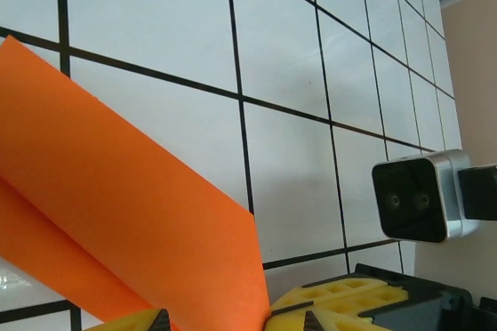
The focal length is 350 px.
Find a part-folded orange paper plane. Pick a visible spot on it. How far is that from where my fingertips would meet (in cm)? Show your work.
Where the fingertips would meet: pixel (237, 325), depth ≈ 9.4 cm
Part-folded orange paper plane: pixel (59, 186), depth ≈ 11.7 cm
Ahead = object depth − fingertip depth = 11.7 − 9.4 = 2.3 cm
Right of the fingertips ≈ -5.9 cm
Down from the fingertips ≈ -3.8 cm
Total distance = √(ahead² + right² + down²) = √(2.3² + (-5.9)² + (-3.8)²) = 7.4 cm
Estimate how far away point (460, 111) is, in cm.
60.5
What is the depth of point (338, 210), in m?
0.267
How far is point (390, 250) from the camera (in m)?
0.321
